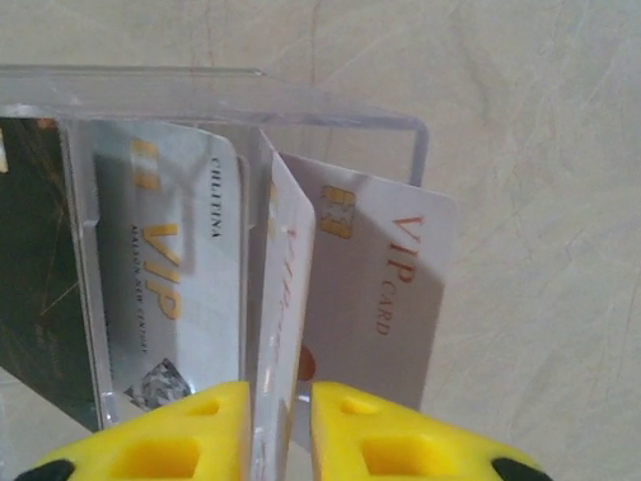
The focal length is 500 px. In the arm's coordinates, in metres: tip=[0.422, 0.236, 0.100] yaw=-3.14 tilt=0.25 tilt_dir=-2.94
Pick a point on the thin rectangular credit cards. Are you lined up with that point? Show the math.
Thin rectangular credit cards: at (171, 283)
Where the gripper would land: (251, 328)
Error right in the picture: about -0.017 m
Error up in the picture: about 0.007 m
Picture right, in the arm's axes = (cos(yaw), sin(yaw)) = (cos(-3.14), sin(-3.14)) = (-1.000, -0.002)
Picture up, in the arm's axes = (-sin(yaw), cos(yaw)) = (0.002, -1.000)
Move = error right * picture right + error up * picture up = -0.017 * (-1.000, -0.002) + 0.007 * (0.002, -1.000) = (0.017, -0.007) m
Target = tip + move = (0.422, 0.236) + (0.017, -0.007) = (0.439, 0.229) m
Length of the move = sqrt(0.017^2 + (-0.007)^2) = 0.018 m
Lined up (within 0.02 m)? 0.018 < 0.02, so yes
